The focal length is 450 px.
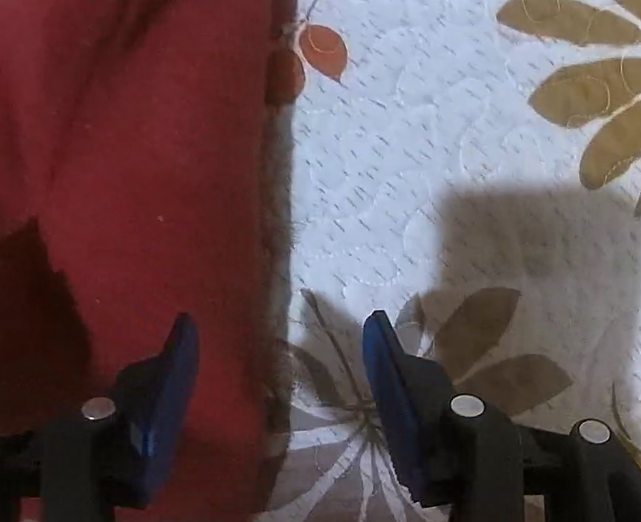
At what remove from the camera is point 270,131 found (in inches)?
7.72

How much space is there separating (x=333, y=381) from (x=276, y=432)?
0.037 meters

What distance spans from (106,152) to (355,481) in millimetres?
178

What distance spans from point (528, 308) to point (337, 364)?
86 mm

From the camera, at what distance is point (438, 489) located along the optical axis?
0.072 meters

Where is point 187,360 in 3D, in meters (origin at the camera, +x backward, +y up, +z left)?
(-0.107, -0.026, 0.033)

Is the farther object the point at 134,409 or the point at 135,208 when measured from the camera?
the point at 135,208

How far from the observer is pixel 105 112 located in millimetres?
149

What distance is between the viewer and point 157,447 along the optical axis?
7.8 cm

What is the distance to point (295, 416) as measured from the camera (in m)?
0.195

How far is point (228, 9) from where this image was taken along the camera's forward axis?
0.514 feet

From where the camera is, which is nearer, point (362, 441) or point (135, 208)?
point (135, 208)

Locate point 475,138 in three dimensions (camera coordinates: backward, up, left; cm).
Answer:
(-17.3, 4.9, -6.6)

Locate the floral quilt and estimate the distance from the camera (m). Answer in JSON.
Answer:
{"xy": [533, 164], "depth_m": 0.167}

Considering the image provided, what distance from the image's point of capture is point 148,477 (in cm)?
7.1

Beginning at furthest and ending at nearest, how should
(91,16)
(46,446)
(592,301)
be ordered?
(592,301) → (91,16) → (46,446)

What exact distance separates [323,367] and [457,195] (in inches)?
3.69

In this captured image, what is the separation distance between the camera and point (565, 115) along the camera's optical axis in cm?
16.0
